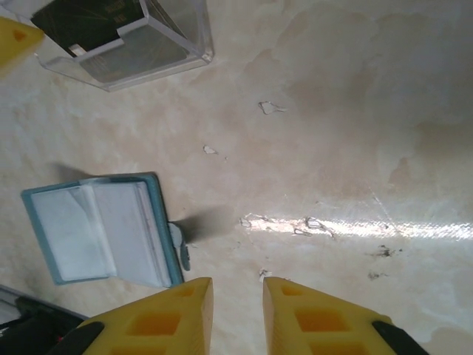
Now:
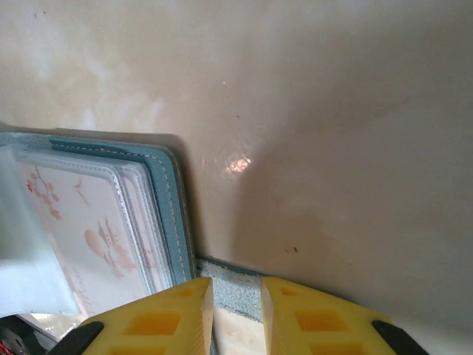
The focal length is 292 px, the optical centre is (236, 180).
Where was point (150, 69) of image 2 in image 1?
[132, 153]
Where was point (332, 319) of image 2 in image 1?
on the gripper
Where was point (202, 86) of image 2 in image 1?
[147, 156]
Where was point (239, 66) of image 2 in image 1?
[154, 148]
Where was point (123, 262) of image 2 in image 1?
[128, 230]
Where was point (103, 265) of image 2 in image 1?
[121, 236]
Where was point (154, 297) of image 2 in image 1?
on the gripper
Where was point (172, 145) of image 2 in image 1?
[142, 177]
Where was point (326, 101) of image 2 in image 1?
[175, 155]
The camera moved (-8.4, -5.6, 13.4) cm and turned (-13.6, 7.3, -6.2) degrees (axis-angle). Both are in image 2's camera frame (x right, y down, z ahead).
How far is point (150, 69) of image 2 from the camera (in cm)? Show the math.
Same point in image 1: (132, 153)
Lens distortion: small
Without the rotation = (132, 153) rotated by (13.6, -7.3, 6.2) degrees = (88, 61)
Parallax in x = 88 - 150 = -62 px
Pixels from centre = 88 - 236 = -148 px
Depth = (focal length × move right - pixels from centre × move ahead) / parallax = (292 × (-8.4) - (-148) × 13.4) / (-62) = (-2452.8 - (-1983.2)) / (-62) = -469.6 / (-62) = 7.6 cm
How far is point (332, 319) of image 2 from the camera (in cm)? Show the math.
Same point in image 1: it moves with the camera, so can't triangulate
Depth by eye ≈ 6.9 cm
